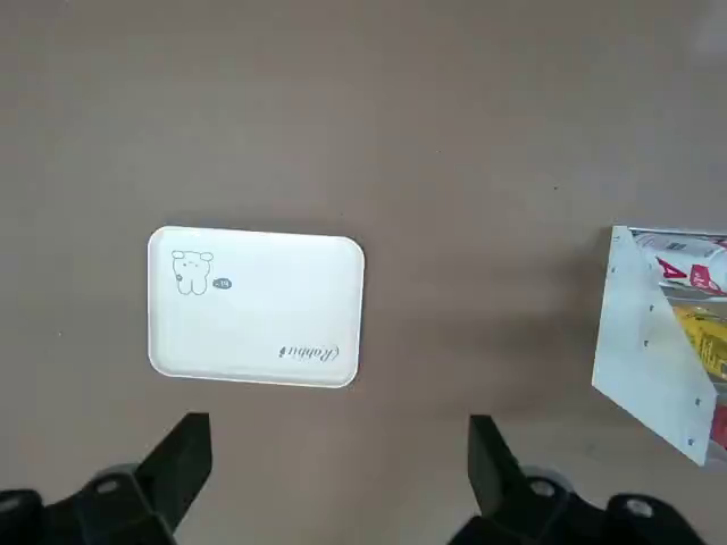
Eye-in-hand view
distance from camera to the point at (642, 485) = 67 cm.
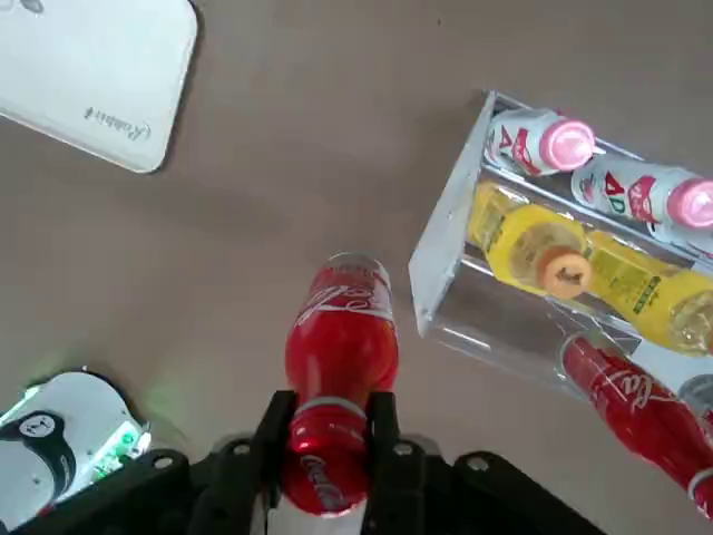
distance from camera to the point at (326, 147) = 54 cm.
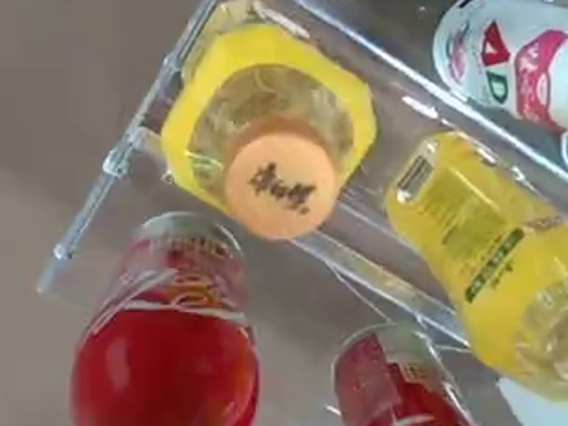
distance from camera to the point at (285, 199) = 18 cm.
